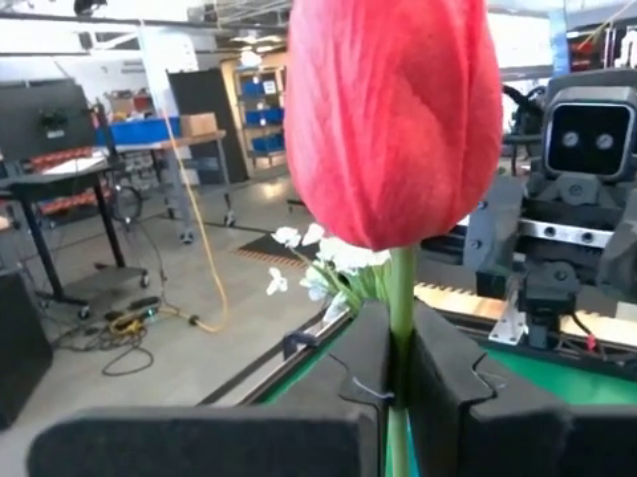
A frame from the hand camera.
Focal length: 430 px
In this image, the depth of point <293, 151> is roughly 0.09 m.
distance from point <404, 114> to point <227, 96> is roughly 5.83 m
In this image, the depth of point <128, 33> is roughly 5.56 m.
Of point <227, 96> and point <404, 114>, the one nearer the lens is point <404, 114>.
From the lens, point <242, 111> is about 5.95 m away.
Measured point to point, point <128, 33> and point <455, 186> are 6.50 m apart.
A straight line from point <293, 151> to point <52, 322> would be 3.49 m long.
